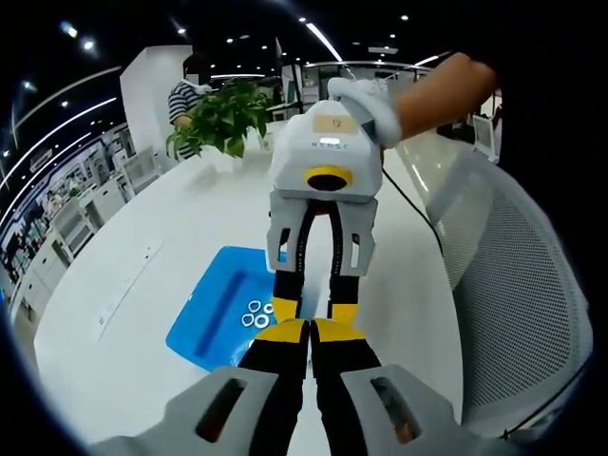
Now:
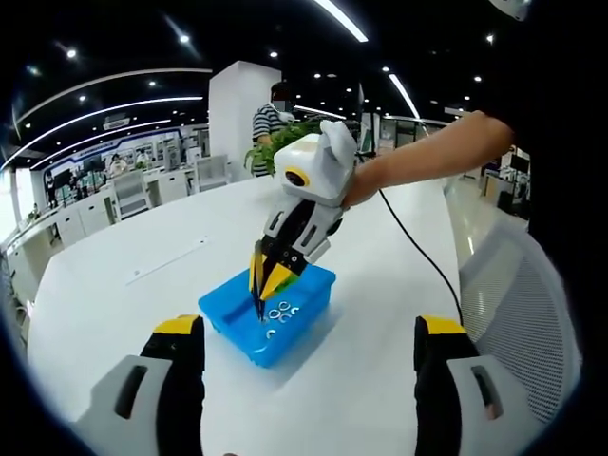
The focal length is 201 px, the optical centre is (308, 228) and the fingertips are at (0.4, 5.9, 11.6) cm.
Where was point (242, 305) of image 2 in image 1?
[212, 322]
